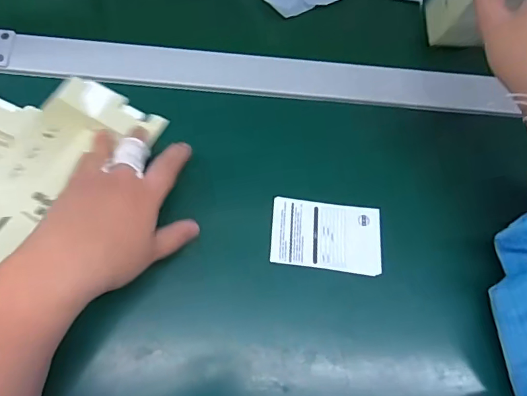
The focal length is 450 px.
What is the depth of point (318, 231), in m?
0.364
